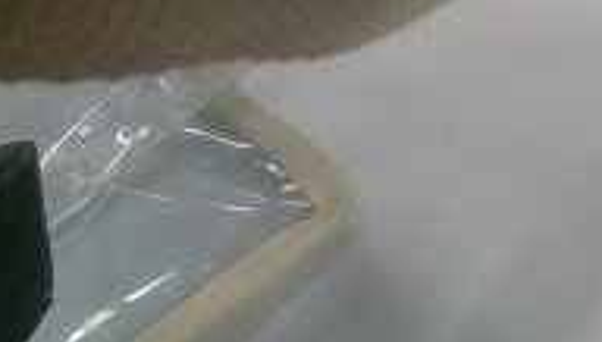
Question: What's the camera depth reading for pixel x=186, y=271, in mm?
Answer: roughly 157 millimetres

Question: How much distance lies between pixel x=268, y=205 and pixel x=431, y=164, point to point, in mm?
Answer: roughly 52 millimetres

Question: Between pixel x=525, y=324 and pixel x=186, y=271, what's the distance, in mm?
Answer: roughly 81 millimetres

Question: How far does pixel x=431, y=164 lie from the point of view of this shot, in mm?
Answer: roughly 194 millimetres

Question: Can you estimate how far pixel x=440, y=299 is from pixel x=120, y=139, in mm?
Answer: roughly 89 millimetres

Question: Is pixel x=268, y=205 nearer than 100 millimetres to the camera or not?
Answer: no

